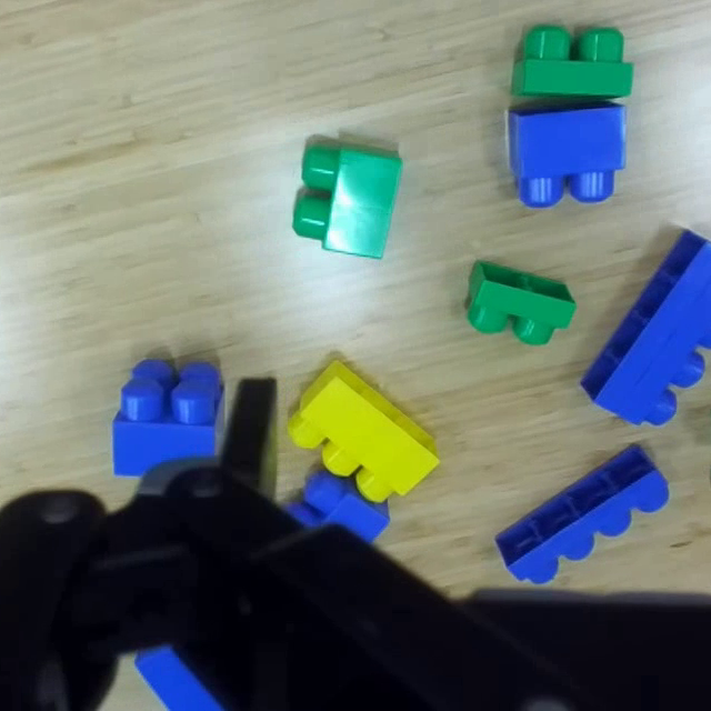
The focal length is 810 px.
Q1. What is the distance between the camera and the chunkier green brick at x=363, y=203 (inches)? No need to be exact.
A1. around 19in

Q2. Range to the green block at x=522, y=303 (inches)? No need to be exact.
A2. around 20in

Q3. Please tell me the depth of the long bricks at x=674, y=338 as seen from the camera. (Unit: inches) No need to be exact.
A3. around 21in

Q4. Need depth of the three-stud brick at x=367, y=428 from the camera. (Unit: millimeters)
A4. around 543mm

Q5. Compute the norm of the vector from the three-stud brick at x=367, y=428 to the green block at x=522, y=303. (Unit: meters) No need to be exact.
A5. around 0.13m

